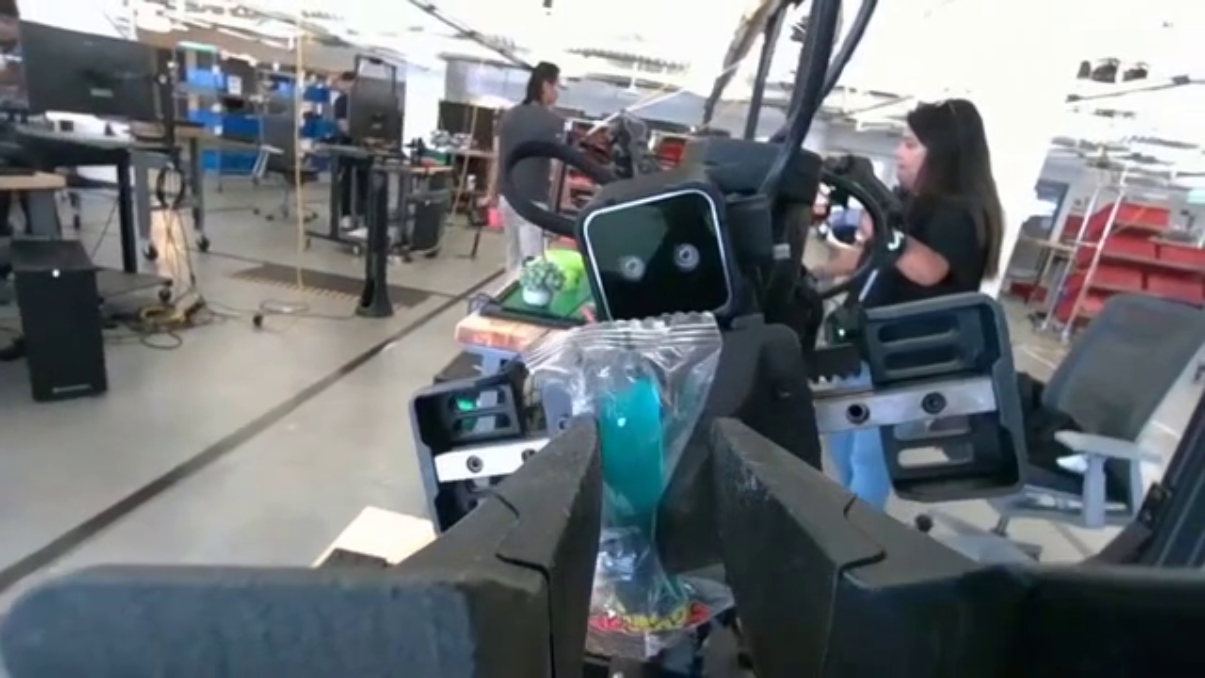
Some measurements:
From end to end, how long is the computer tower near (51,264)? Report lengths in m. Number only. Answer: 0.73
